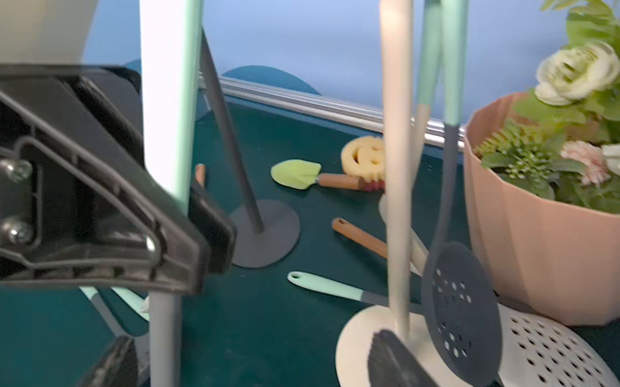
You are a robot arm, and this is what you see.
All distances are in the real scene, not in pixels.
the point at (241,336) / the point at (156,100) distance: 0.445 m
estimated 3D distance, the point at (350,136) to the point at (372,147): 0.119 m
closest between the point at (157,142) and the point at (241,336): the point at (157,142)
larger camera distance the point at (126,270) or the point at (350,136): the point at (350,136)
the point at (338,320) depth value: 0.500 m
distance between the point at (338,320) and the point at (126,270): 0.418 m
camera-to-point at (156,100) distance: 0.098 m
